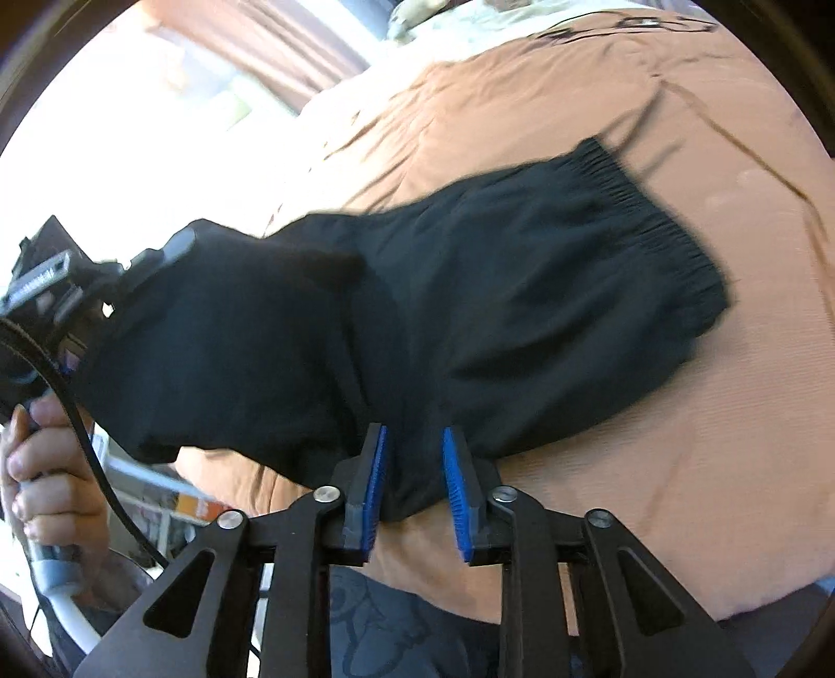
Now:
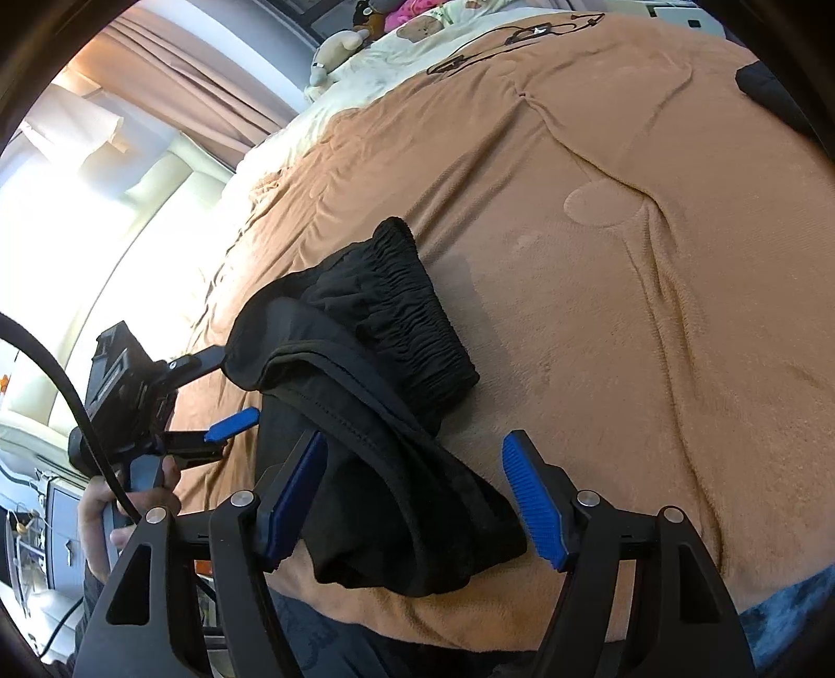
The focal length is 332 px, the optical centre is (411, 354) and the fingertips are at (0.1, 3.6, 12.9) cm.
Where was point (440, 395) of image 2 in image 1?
[711, 314]
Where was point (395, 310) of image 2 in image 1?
[635, 219]
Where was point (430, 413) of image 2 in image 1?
[681, 348]
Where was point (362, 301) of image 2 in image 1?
[591, 206]
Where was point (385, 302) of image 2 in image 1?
[617, 208]
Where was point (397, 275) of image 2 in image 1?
[620, 185]
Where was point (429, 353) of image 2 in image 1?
[699, 265]
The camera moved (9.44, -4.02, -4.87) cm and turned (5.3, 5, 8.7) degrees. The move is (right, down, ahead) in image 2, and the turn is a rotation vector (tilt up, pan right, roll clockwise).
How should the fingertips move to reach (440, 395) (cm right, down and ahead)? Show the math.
Match in image 1: (711, 314)
Lens distortion: too large to triangulate
Estimated depth ~ 16.9 cm
Right of the camera = (x - centre x) * depth / focal length = (440 - 411) * 16.9 / 332 = 1.5 cm
Down from the camera = (y - centre y) * depth / focal length = (395 - 354) * 16.9 / 332 = 2.1 cm
Offset = (right, down, depth) - fingertips = (1.5, 2.1, 16.9) - (0.1, 3.6, 12.9) = (1.4, -1.5, 4.0) cm
If I closed now, would that point be between the fingertips? no
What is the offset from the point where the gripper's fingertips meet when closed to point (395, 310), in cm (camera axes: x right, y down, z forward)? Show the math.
Match in image 1: (635, 219)
Lens distortion: too large to triangulate
Estimated depth ~ 19.2 cm
Right of the camera = (x - centre x) * depth / focal length = (395 - 411) * 19.2 / 332 = -0.9 cm
Down from the camera = (y - centre y) * depth / focal length = (310 - 354) * 19.2 / 332 = -2.5 cm
Offset = (right, down, depth) - fingertips = (-0.9, -2.5, 19.2) - (0.1, 3.6, 12.9) = (-1.0, -6.1, 6.3) cm
If I closed now, would that point be between the fingertips? no
